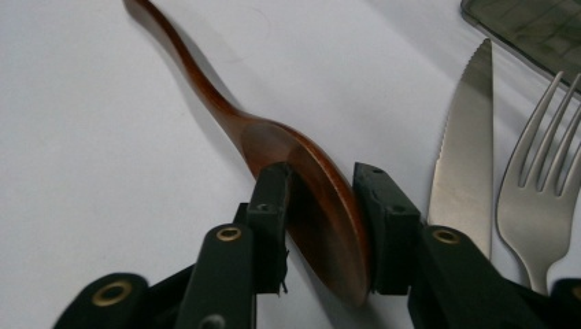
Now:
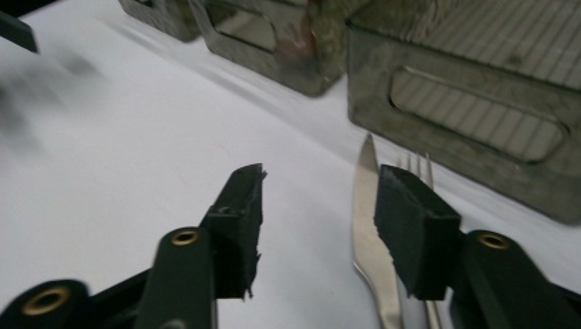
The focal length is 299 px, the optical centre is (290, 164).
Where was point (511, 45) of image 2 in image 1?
out of view
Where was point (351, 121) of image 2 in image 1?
[463, 13]
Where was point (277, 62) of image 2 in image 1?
out of view
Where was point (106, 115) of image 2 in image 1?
out of view
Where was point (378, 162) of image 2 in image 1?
[495, 84]
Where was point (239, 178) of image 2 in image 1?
on the gripper
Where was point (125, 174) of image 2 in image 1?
[124, 26]
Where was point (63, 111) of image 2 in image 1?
out of view
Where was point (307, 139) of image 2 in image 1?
[390, 28]
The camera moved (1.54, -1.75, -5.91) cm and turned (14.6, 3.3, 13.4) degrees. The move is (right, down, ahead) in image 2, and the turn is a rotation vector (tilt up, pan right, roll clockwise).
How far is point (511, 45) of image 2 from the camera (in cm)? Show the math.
Match in image 1: out of view, so can't triangulate
Estimated depth: about 24.7 cm
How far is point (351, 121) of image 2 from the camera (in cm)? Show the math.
Match in image 1: (463, 13)
Lens distortion: small
With the camera's turn undone = (463, 13) rotated by (-14.6, -3.3, -13.4) degrees = (399, 73)
Disparity in x = 399 - 351 = 48 px
Pixels from centre = 399 - 290 = 109 px
Depth = (focal length * move right - pixels from centre * move ahead) / disparity = (299 * 1.54 - 109 * (-5.91)) / 48 = (460.46 - (-644.19)) / 48 = 1104.65 / 48 = 23.0 cm
